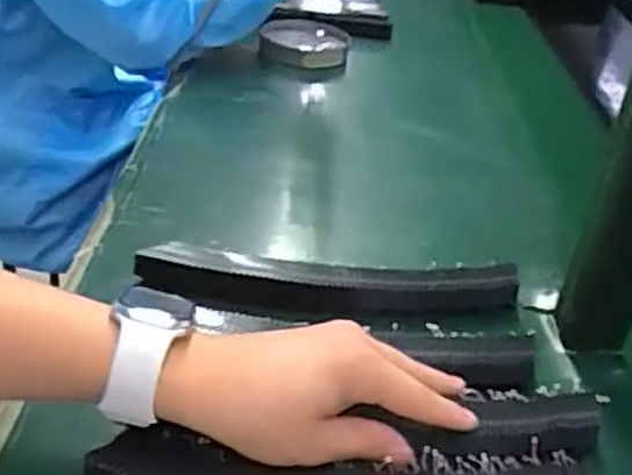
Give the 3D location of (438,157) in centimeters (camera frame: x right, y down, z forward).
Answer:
(12.0, -7.8, 76.8)

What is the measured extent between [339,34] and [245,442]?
0.715m

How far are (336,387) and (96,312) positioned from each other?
12.4 centimetres

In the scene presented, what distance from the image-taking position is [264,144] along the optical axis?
2.558 feet

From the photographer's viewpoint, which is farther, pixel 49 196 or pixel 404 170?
pixel 49 196

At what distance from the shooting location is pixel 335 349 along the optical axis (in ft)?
1.296

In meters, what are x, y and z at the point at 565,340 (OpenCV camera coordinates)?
(0.179, 0.074, 0.554)

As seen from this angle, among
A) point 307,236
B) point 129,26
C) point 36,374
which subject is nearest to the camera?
point 36,374

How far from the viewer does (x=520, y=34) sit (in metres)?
1.073

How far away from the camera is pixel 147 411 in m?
0.374

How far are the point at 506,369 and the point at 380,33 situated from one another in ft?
2.204

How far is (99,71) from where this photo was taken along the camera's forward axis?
0.982 m

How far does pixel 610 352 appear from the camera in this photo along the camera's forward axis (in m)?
0.535

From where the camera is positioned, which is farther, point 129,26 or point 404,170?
point 129,26

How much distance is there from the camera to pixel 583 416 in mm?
455

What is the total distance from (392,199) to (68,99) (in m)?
0.538

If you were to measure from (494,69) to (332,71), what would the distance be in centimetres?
20.8

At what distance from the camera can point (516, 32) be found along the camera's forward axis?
108.1 cm

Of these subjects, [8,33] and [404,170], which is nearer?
[404,170]

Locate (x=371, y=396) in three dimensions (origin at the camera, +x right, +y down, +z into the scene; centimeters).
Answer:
(2.9, 8.2, 39.8)

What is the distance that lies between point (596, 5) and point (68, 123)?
828mm

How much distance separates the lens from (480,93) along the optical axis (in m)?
0.926

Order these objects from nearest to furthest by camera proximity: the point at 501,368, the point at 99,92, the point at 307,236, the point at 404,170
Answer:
1. the point at 501,368
2. the point at 307,236
3. the point at 404,170
4. the point at 99,92
